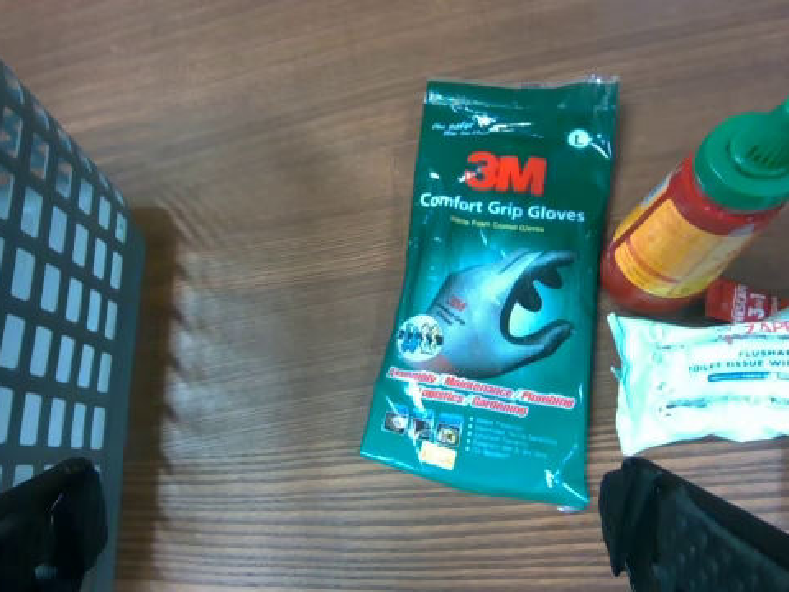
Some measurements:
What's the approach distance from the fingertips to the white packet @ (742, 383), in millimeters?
174 mm from the fingertips.
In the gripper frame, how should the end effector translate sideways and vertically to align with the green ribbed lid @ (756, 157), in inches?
Go 6.2 in right and 1.2 in up.
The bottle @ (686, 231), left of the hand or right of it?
That's right.
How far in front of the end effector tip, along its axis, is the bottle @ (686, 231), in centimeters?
Roughly 17.0 cm ahead of the tips.
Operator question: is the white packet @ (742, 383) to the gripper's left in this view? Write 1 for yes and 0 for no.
0
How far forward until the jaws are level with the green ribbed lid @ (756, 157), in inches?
Approx. 5.6 in.
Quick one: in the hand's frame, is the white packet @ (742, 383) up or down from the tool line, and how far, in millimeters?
Move 102 mm down.
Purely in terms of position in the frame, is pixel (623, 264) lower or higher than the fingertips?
In the frame, pixel (623, 264) appears higher than the fingertips.
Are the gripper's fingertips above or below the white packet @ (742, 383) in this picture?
The gripper's fingertips appear below the white packet @ (742, 383) in the picture.
